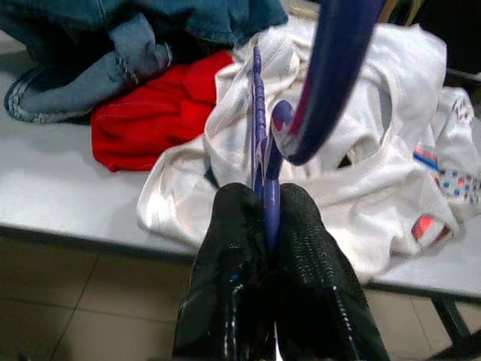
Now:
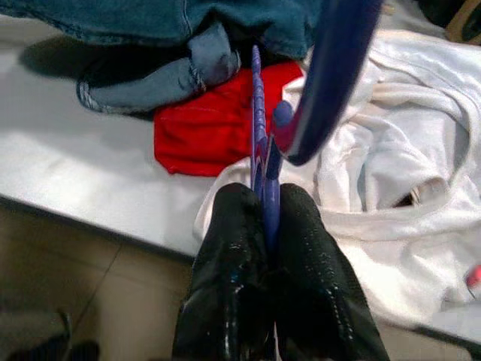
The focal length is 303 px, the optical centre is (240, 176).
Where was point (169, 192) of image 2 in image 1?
[113, 189]
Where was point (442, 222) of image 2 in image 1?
[380, 179]
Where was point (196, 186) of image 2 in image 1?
[139, 179]
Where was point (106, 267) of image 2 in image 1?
[74, 302]
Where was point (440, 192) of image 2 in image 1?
[373, 150]
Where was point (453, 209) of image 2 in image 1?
[388, 165]
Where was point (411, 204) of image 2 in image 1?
[350, 164]
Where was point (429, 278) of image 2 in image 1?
[377, 233]
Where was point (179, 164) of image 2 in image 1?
[120, 160]
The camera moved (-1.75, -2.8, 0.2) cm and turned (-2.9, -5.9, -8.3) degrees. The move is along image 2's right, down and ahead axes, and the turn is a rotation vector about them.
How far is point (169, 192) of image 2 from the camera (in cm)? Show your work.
Match in image 1: (113, 189)
Lens distortion: small
Corrected for the turn = (113, 189) rotated by (2.9, 5.9, 8.3) degrees = (149, 158)
Disparity in y = 158 - 192 = -34 px
Pixels from centre = 158 - 176 = -18 px
Depth = (focal length × move down - pixels from centre × move ahead) / disparity = (303 × (-2.8) - (-18) × 0.2) / (-34) = (-848.4 - (-3.6)) / (-34) = -844.8 / (-34) = 24.8 cm
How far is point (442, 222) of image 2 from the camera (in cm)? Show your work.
Match in image 1: (380, 179)
Lens distortion: small
Corrected for the turn = (380, 179) rotated by (2.9, 5.9, 8.3) degrees = (419, 187)
Disparity in y = 187 - 222 = -35 px
Pixels from centre = 187 - 176 = 11 px
Depth = (focal length × move down - pixels from centre × move ahead) / disparity = (303 × (-2.8) - 11 × 0.2) / (-35) = (-848.4 - 2.2) / (-35) = -850.6 / (-35) = 24.3 cm
